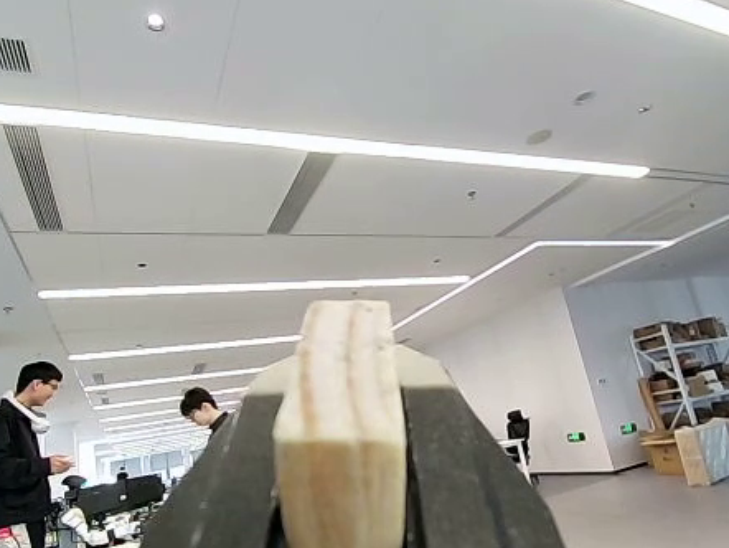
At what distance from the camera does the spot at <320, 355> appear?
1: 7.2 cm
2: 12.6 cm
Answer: 1
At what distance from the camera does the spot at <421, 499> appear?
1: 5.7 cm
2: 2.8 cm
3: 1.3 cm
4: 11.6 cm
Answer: 1
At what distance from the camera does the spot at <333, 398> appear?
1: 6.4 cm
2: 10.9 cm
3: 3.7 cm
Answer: 1
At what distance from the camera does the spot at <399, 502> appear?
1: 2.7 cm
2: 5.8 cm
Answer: 2
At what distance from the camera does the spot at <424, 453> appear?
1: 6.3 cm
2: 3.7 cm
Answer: 1
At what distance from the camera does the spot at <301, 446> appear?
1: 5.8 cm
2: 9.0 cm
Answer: 1
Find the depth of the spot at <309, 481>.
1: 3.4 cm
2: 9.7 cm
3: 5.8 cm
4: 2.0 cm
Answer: 3
